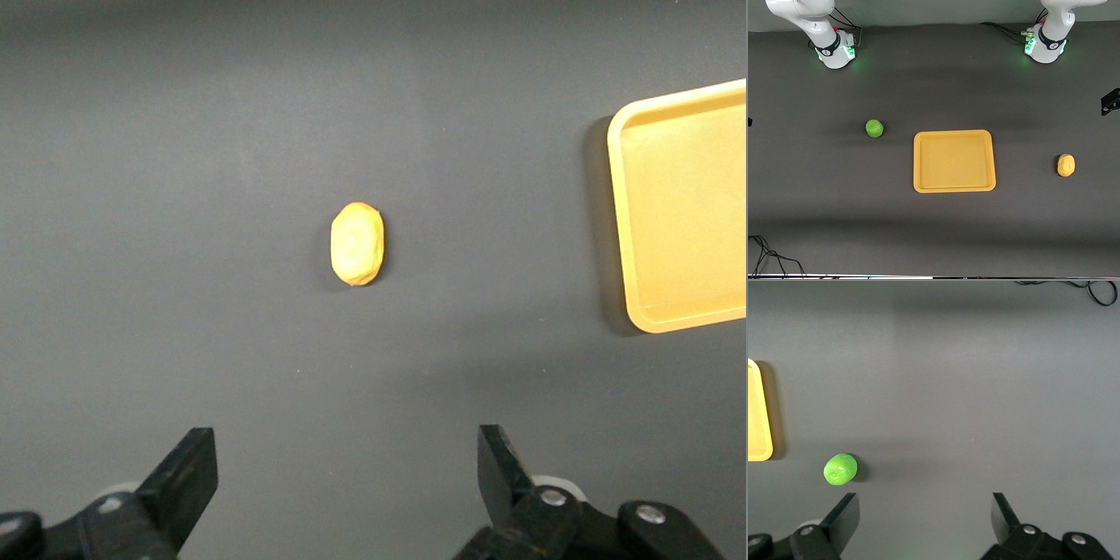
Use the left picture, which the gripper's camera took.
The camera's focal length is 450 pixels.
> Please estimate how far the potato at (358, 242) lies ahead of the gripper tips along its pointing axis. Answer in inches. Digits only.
13.4
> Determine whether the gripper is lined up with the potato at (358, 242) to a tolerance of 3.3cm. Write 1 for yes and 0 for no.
0
